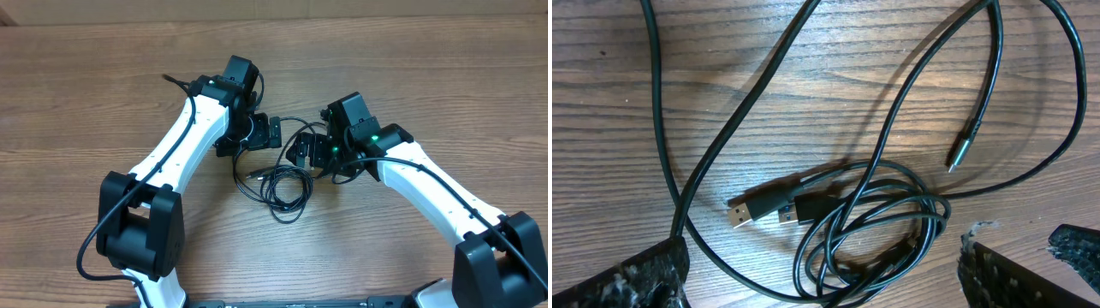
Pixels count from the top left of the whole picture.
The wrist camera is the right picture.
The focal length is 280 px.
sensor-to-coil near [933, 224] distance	21.2cm.
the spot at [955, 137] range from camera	20.5cm.
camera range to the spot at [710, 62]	14.1cm.
